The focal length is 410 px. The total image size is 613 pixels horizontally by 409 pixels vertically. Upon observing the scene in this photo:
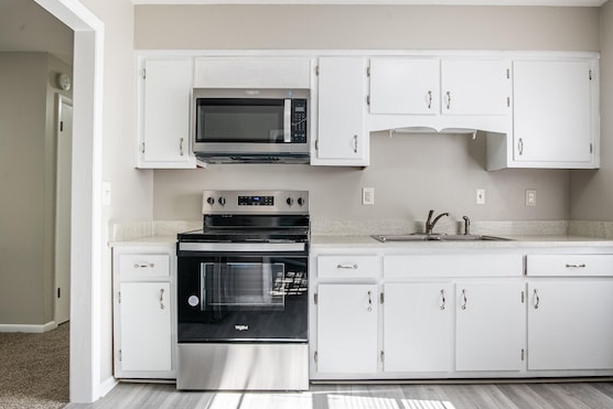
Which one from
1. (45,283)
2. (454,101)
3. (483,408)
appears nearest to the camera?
(483,408)

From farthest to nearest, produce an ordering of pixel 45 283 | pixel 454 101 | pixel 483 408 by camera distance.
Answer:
pixel 45 283, pixel 454 101, pixel 483 408

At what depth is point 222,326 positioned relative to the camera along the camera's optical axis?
239 centimetres

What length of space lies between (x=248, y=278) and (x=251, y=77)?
4.36 ft

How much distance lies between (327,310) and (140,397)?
3.78 feet

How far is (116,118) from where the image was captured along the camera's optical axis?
2.56 metres

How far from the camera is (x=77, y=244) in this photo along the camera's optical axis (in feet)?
7.43

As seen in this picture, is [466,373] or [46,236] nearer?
[466,373]

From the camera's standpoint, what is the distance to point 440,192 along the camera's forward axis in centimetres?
302

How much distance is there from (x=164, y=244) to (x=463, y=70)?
2.20 meters

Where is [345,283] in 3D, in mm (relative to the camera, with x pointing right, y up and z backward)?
(231, -467, -2422)

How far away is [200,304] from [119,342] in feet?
1.78

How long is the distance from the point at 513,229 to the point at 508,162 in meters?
0.57

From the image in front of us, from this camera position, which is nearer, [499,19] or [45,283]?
[499,19]

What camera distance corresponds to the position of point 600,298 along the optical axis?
2431 mm

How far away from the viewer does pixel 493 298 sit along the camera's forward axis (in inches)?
95.2

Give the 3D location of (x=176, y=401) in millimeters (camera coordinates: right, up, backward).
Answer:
(-709, -1082, -2275)

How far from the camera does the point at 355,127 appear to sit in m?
2.73

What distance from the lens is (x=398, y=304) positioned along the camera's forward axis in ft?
7.91

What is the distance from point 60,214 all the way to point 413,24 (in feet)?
10.9

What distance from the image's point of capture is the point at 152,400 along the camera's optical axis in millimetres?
2290

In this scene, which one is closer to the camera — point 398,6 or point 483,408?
point 483,408

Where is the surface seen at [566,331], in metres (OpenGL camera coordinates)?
(1.55, -0.76, -2.43)
